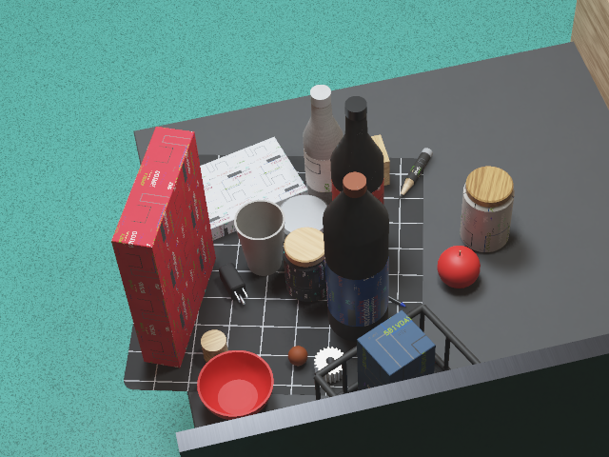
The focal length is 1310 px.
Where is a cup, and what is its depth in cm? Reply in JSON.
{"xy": [261, 226], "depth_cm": 195.8}
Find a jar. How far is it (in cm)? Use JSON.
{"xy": [304, 264], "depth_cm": 185.7}
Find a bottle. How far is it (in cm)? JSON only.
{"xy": [320, 143], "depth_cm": 192.4}
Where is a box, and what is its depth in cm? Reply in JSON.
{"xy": [166, 246], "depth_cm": 170.7}
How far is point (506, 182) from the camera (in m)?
1.896
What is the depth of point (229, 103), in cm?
311.8
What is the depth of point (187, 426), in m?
2.592
